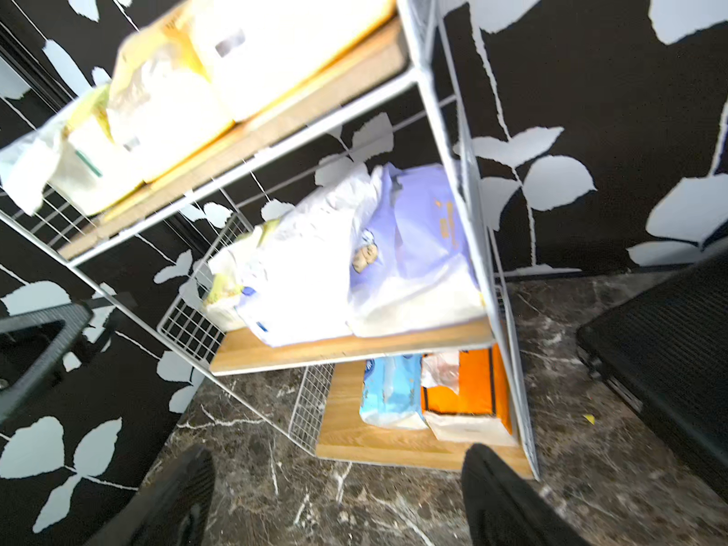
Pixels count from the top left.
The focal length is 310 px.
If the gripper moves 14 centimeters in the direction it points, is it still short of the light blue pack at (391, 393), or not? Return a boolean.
true

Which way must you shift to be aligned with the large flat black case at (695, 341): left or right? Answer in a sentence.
To bring the tool in line with the large flat black case at (695, 341), nudge it right.

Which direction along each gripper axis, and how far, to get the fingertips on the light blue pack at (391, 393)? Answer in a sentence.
Move the gripper 7.7 centimeters right, 22.6 centimeters down and 24.7 centimeters forward.

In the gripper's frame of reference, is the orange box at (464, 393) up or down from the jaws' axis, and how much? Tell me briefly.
Shift 16.9 centimeters down.

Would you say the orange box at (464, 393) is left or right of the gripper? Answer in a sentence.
In the photo, the orange box at (464, 393) is found to the right of the gripper.

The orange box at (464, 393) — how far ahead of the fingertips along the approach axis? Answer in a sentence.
The axial distance from the jaws to the orange box at (464, 393) is 19.1 centimeters.

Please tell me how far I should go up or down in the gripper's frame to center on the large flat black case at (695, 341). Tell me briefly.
It's 8.8 centimeters down.

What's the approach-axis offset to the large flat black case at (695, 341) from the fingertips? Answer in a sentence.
Ignoring sideways offset, the large flat black case at (695, 341) is ahead of the fingertips along the approach axis by 17.5 centimeters.

